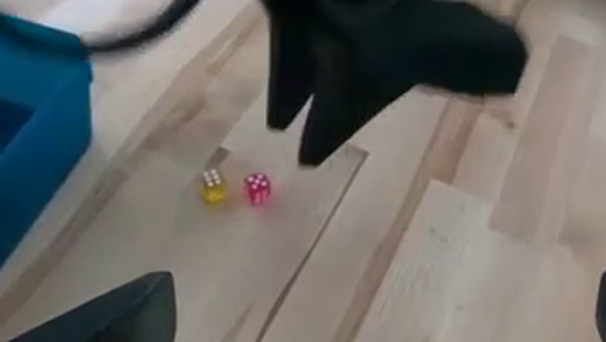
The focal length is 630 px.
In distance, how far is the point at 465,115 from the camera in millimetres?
442

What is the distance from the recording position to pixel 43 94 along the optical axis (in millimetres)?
399

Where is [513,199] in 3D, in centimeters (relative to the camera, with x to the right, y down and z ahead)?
(13.6, 1.8, 39.7)

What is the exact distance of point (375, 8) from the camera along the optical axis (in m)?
0.24

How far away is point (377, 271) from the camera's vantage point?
35.8 centimetres

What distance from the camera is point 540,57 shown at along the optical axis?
1.604 feet

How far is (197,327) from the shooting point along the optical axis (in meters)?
0.33

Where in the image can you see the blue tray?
(28, 121)

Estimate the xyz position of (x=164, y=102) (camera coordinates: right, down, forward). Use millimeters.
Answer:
(-93, -46, 429)

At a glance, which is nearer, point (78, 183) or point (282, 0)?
point (282, 0)

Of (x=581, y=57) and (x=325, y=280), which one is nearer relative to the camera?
(x=325, y=280)

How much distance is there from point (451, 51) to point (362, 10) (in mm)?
41

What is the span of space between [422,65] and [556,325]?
0.652 ft

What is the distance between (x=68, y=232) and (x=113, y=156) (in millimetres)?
59

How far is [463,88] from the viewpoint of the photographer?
23.6cm

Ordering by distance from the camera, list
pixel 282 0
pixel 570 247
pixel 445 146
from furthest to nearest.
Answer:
pixel 445 146, pixel 570 247, pixel 282 0

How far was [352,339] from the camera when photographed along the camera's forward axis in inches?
13.02

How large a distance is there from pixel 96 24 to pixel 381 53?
313mm
